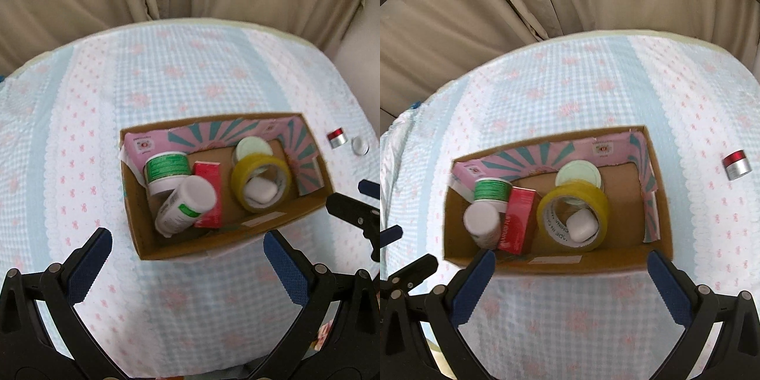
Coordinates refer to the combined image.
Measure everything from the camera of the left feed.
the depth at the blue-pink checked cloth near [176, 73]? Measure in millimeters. 353
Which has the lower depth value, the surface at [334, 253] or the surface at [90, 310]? surface at [90, 310]
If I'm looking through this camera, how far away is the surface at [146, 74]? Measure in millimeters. 347
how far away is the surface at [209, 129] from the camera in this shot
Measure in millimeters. 255
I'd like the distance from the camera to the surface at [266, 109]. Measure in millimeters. 351
